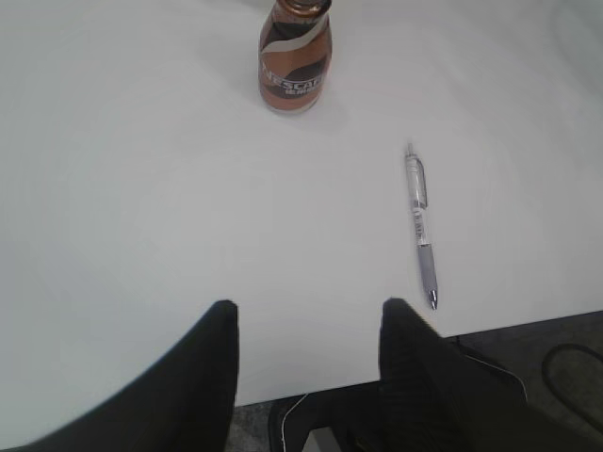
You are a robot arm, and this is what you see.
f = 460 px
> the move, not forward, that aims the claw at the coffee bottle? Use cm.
0.8 cm left; 6.3 cm up
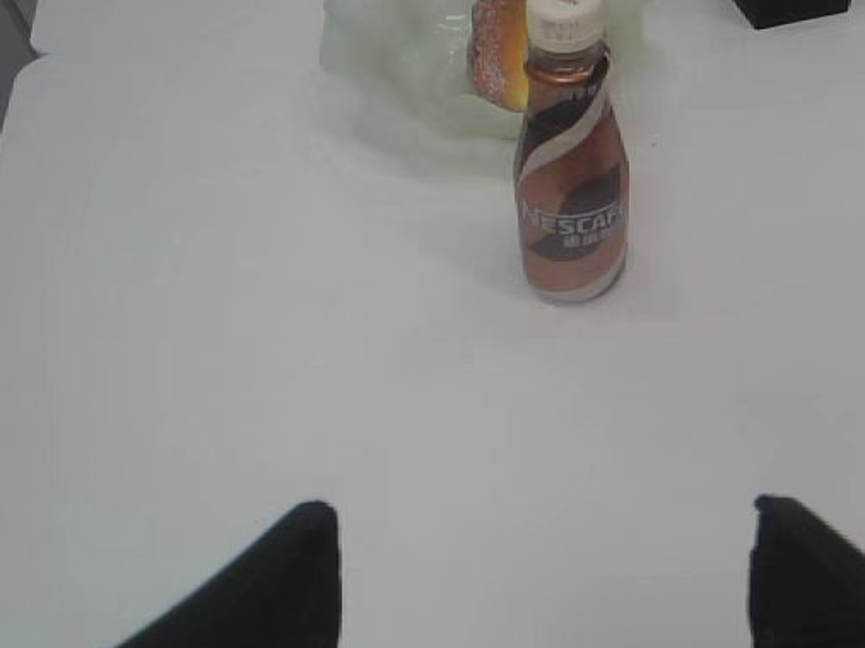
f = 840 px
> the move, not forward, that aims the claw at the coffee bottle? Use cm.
1.5 cm right; 0.3 cm up
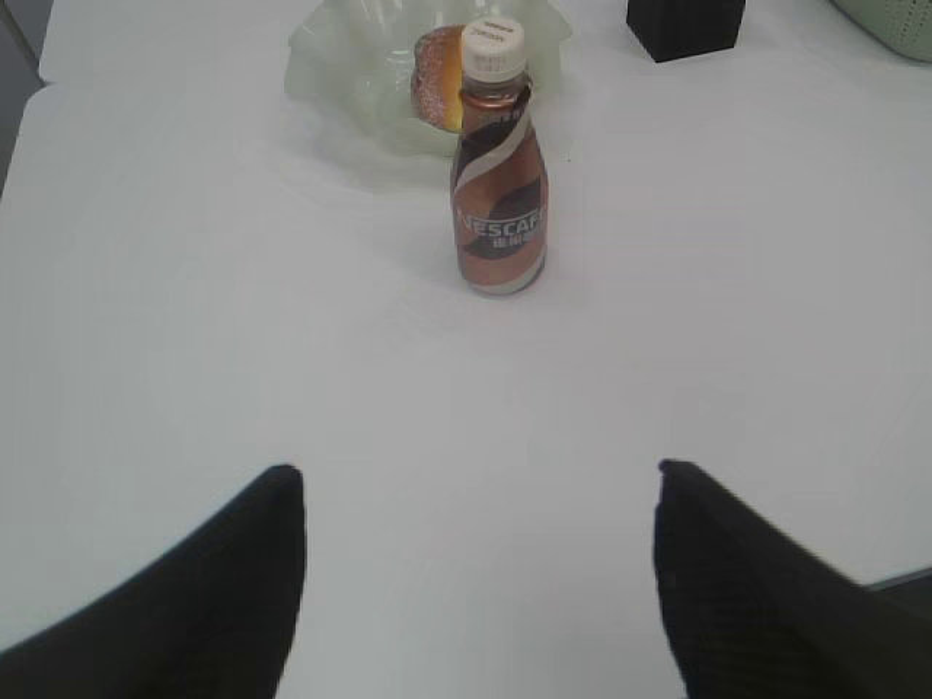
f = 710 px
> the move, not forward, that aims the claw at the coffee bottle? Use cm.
1.4 cm right; 1.0 cm up
